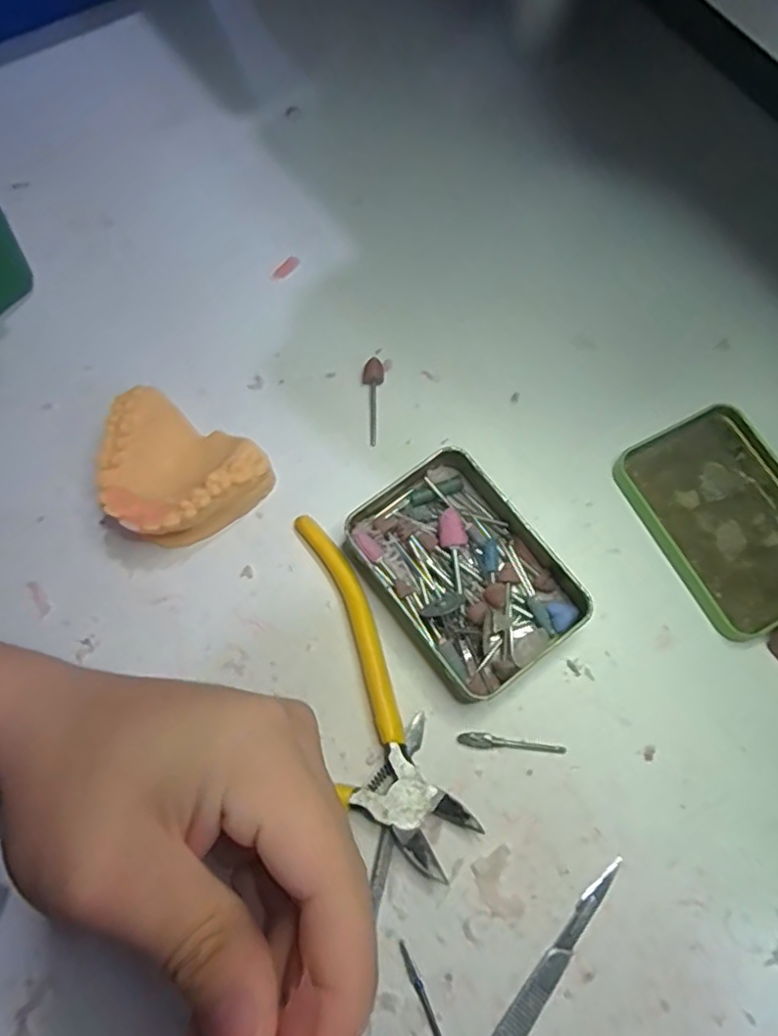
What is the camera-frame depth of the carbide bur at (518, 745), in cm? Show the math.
Edges: (456, 738), (566, 750)
Actual span across the line of sight ≈ 4.6 cm
Span in the image = √((566 − 456)² + (750 − 738)²) = 111 px
Focal length ≈ 620 px
Distance from the camera = focal length × actual span ÷ span in the image = 620 × 4.6 ÷ 111 = 25.7 cm
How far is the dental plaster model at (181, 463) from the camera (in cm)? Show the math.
Edges: (111, 403), (272, 490)
Actual span across the line of sight ≈ 8.2 cm
Span in the image = √((272 − 111)² + (490 − 403)²) = 183 px
Distance from the camera = focal length × actual span ÷ span in the image = 620 × 8.2 ÷ 183 = 27.8 cm
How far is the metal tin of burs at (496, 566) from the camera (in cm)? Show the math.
Edges: (396, 482), (535, 664)
Actual span across the line of sight ≈ 10.0 cm
Span in the image = √((535 − 396)² + (664 − 482)²) = 229 px
Distance from the camera = focal length × actual span ÷ span in the image = 620 × 10.0 ÷ 229 = 27.1 cm
